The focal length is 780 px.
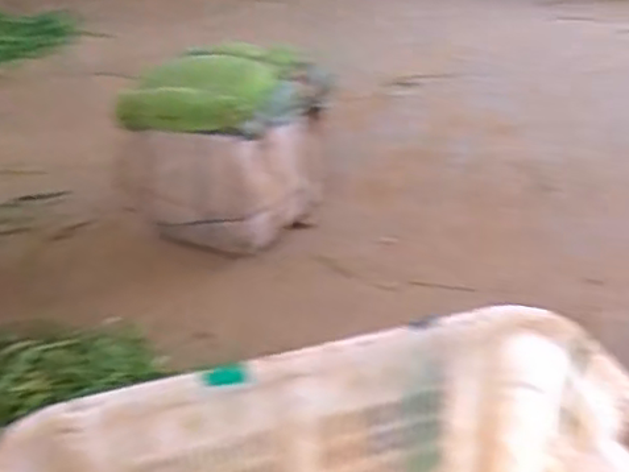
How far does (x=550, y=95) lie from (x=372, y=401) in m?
1.712

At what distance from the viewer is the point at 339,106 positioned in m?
2.386

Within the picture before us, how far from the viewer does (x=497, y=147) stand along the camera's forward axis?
83.08 inches

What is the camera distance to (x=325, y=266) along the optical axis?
1599mm

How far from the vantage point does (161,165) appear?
166.1 cm

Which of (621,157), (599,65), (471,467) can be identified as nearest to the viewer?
(471,467)

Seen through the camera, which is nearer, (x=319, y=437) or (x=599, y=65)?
(x=319, y=437)

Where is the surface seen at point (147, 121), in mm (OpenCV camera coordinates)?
(-354, -241, 1632)

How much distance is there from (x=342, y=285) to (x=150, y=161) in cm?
49.0

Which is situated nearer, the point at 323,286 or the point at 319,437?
the point at 319,437

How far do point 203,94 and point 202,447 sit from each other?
88.8cm

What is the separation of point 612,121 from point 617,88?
30.1 cm

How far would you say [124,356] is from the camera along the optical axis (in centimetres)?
135.6

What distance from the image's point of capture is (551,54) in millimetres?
2708

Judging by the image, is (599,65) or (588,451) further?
(599,65)

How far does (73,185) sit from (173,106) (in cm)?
39.2

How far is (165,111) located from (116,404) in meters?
0.914

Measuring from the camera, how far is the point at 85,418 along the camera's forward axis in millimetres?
877

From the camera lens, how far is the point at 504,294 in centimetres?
155.8

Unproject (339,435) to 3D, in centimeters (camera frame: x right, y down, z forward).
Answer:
(3.0, 24.3, 94.8)

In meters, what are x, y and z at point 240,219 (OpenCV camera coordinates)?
(-0.159, -0.036, 1.674)

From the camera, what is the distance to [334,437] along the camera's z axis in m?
0.945

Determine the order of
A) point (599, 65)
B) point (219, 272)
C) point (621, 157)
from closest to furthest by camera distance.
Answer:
point (219, 272) < point (621, 157) < point (599, 65)
